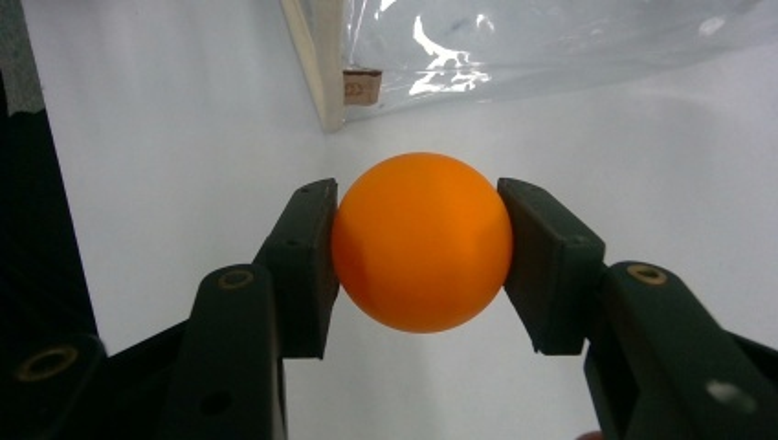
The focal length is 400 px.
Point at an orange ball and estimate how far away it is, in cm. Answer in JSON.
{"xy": [422, 237], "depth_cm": 8.6}
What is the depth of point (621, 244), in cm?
22.9
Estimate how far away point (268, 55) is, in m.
0.235
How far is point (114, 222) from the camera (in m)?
0.235
